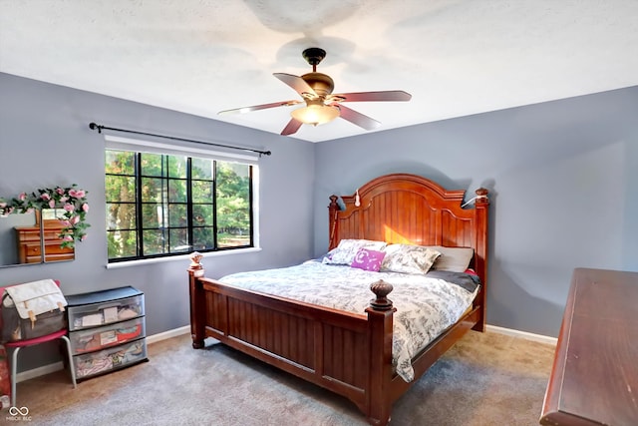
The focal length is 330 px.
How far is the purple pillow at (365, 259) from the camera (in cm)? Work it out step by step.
Opposite edges: (353, 257), (382, 262)
Real span ≈ 32.5 cm
Span in pixels = √((382 - 353)² + (262 - 257)²) = 29 px
Distance from the camera = focal length × real span / span in pixels = 330 × 32.5 / 29 = 369.8 cm
